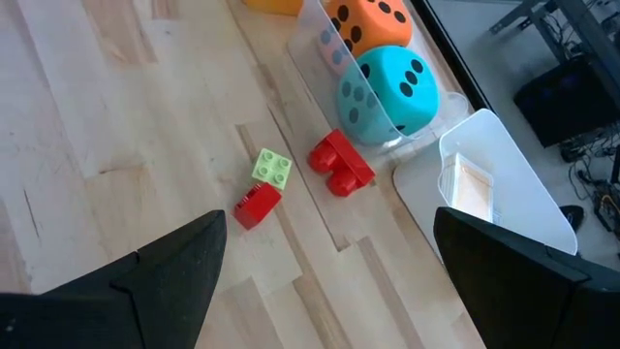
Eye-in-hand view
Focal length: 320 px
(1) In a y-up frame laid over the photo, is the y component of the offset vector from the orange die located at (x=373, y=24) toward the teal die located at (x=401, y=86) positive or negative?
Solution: negative
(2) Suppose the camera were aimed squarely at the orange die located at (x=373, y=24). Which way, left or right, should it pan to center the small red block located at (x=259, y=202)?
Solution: left
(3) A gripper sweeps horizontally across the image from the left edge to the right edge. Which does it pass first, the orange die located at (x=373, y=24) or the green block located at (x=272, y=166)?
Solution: the green block
